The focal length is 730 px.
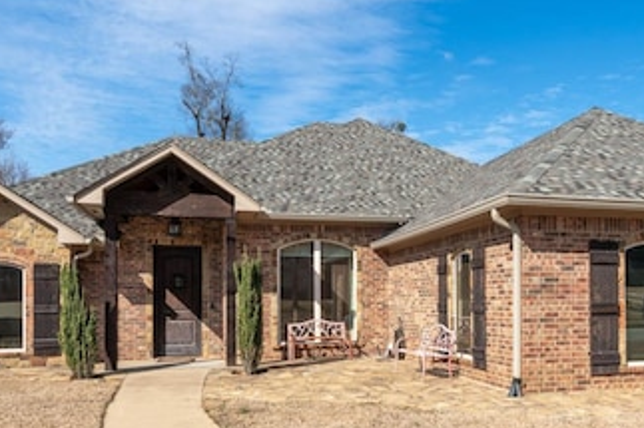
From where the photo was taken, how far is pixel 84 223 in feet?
55.8

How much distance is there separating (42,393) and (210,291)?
556cm

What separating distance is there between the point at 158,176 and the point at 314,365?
4776 mm

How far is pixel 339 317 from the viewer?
54.6 feet

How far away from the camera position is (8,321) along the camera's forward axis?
633 inches

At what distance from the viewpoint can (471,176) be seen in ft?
58.4

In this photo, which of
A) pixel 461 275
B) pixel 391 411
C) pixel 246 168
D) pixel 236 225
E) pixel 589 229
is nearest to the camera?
pixel 391 411

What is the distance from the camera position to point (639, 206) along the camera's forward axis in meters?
10.3

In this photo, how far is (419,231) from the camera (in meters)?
13.4

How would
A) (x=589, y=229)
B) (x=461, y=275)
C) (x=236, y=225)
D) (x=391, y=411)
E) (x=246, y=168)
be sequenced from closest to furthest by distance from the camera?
1. (x=391, y=411)
2. (x=589, y=229)
3. (x=461, y=275)
4. (x=236, y=225)
5. (x=246, y=168)

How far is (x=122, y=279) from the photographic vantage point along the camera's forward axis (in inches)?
644

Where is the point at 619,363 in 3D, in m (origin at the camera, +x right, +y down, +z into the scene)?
(4.53, 2.26, 10.46)

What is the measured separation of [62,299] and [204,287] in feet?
11.5

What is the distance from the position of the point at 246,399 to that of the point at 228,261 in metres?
4.85

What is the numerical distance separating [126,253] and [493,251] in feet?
28.4

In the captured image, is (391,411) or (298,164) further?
(298,164)

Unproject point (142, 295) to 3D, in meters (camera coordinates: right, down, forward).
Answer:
(-3.88, 1.83, 16.43)

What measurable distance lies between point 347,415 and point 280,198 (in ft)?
29.0

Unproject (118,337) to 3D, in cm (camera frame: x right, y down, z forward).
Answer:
(-435, 271, 1616)

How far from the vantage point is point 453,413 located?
876cm

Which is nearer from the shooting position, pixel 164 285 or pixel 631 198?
pixel 631 198

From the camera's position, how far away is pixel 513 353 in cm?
1021
